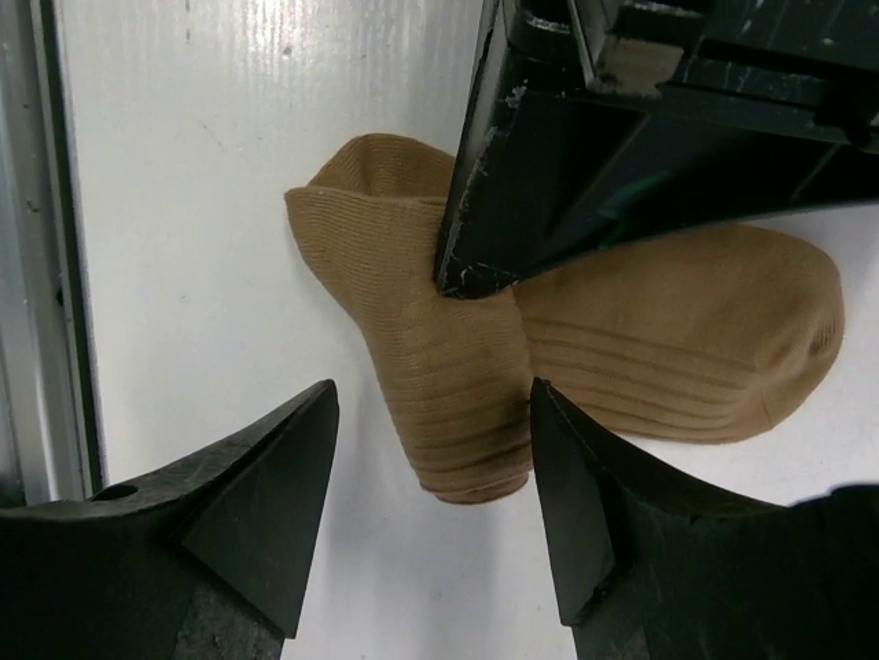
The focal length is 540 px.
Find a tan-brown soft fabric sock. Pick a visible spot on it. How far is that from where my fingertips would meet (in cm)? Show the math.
Where the fingertips would meet: at (431, 394), depth ≈ 14.9 cm
Tan-brown soft fabric sock: at (449, 358), depth ≈ 14.9 cm
Forward = object depth − fingertip depth = 14.9 − 14.9 = 0.0 cm
Right of the fingertips ≈ 0.5 cm
Down from the fingertips ≈ -1.0 cm
Distance = √(forward² + right² + down²) = √(0.0² + 0.5² + (-1.0)²) = 1.1 cm
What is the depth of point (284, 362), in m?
0.180
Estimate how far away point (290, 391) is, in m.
0.183
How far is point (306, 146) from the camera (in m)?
0.161
